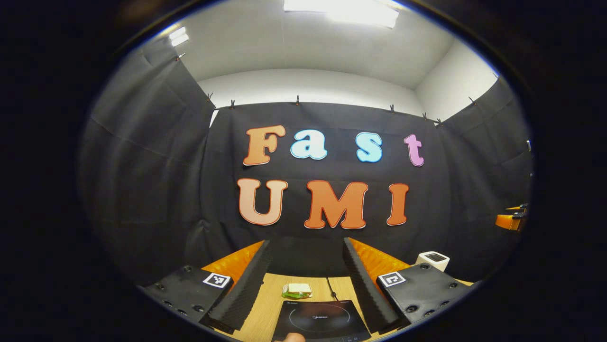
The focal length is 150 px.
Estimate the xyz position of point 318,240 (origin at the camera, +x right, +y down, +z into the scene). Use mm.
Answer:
(93, 446, 789)

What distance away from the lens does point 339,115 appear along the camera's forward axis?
3.126 ft

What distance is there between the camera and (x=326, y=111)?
0.97 meters

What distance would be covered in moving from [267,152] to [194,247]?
31.98 inches

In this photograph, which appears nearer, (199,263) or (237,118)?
(199,263)

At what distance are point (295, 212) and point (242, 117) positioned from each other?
87.0 centimetres

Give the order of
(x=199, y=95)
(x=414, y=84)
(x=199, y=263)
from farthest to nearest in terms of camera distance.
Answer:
(x=414, y=84), (x=199, y=95), (x=199, y=263)

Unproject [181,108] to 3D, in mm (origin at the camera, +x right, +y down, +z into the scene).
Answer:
(-782, -464, 660)

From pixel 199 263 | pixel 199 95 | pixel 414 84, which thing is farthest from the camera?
pixel 414 84

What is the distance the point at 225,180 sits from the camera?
0.92m

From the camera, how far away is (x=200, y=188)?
795 mm

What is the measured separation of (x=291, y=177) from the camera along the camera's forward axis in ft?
2.87

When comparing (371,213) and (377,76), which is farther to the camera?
(377,76)

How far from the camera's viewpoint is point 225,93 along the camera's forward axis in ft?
5.84

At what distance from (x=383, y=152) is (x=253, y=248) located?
94.2 cm

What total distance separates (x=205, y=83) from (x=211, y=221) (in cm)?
269.1

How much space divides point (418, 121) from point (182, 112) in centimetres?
169.3

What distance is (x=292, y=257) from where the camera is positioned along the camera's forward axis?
30.43 inches

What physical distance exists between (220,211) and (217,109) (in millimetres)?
973

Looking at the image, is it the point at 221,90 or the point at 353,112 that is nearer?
the point at 353,112

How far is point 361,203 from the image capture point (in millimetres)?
800

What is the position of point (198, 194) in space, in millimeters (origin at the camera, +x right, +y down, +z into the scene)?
(-642, 163, 770)
